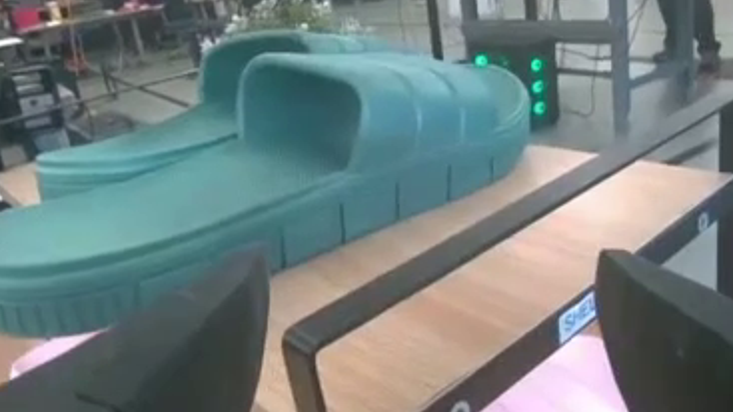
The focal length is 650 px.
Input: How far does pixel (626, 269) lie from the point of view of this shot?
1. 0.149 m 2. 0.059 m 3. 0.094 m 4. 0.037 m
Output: 3.
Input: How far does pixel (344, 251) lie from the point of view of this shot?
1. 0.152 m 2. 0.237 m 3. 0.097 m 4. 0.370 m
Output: 2.
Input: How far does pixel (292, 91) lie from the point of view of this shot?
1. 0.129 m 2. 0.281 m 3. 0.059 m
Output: 2.
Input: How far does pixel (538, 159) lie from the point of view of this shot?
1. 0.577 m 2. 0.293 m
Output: 2.
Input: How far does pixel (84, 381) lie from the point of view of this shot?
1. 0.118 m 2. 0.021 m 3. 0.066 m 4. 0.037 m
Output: 3.
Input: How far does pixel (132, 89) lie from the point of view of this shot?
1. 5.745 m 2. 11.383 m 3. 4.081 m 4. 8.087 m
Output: 3.
